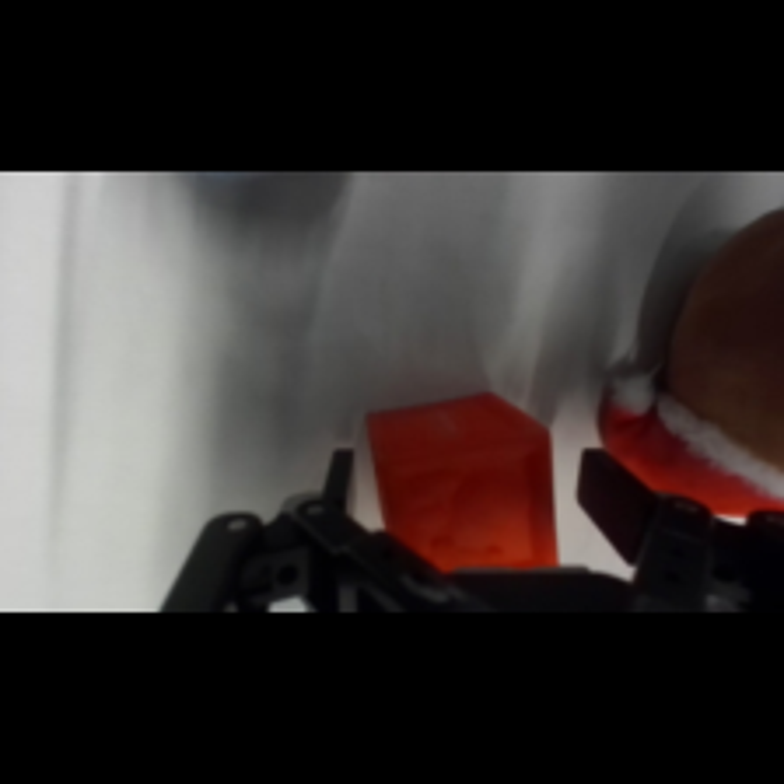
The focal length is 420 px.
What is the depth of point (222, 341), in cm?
15.8
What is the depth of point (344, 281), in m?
0.159
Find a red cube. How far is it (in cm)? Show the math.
Pixel: (460, 460)
Edge pixels: (378, 487), (549, 479)
Size in the image = √((549 − 378)² + (487 − 479)²) = 171 px
Actual size ≈ 5.5 cm
Distance = focal length × actual size ÷ size in the image = 420 × 5.5 ÷ 171 = 13.5 cm
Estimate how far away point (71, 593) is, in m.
0.175
